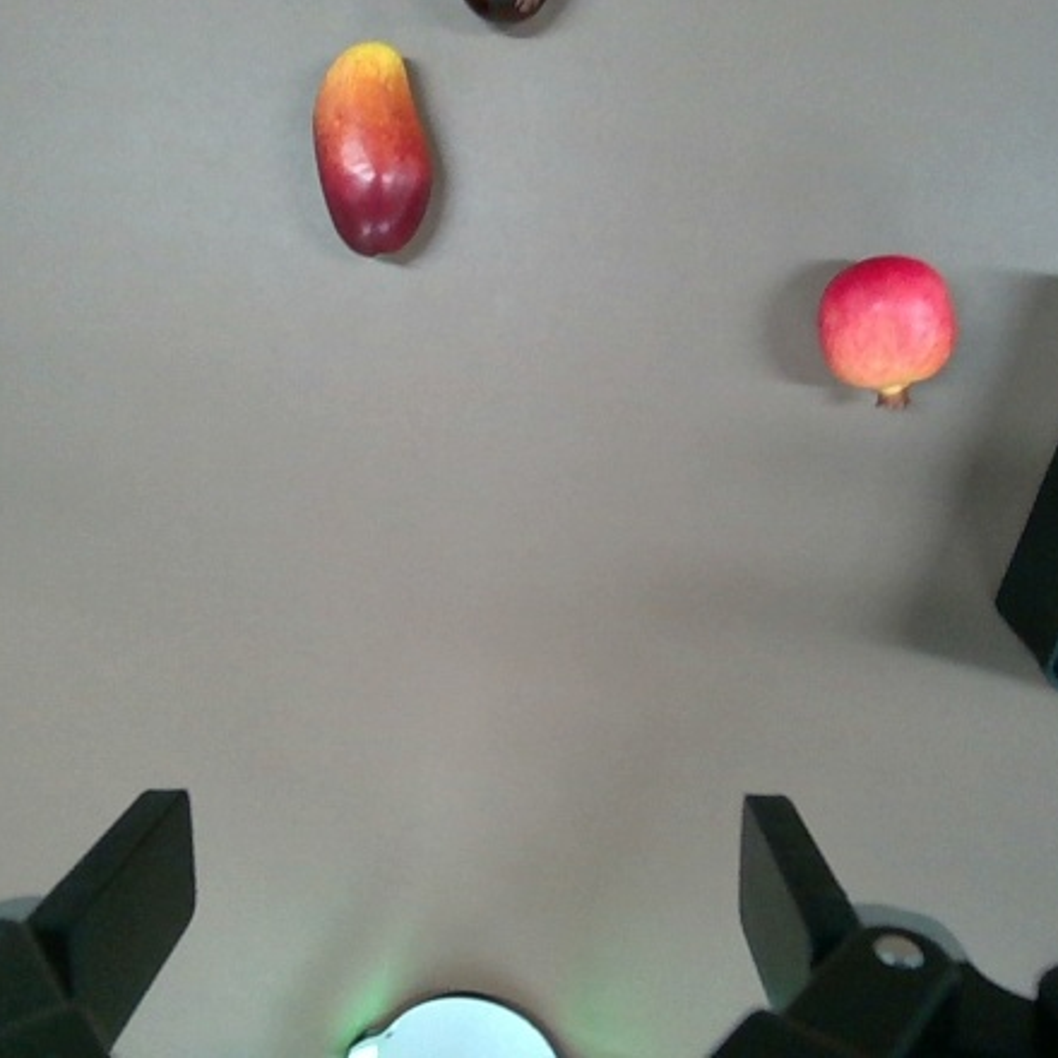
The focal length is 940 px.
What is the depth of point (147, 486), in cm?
65.2
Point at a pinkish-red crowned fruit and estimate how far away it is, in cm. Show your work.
Position in the image: (888, 313)
Edges: (837, 376), (934, 272)
Size in pixels = sqrt((934 - 837)**2 + (376 - 272)**2) = 142 px
Real size ~ 7.5 cm
Depth = focal length * real size / size in pixels = 940 * 7.5 / 142 = 49.6 cm
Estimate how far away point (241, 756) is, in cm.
69.0
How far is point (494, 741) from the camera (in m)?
0.667
